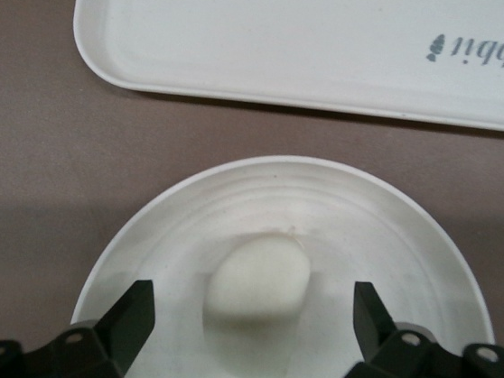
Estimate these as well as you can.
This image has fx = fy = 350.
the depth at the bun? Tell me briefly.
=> 0.173 metres from the camera.
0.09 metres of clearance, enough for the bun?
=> yes
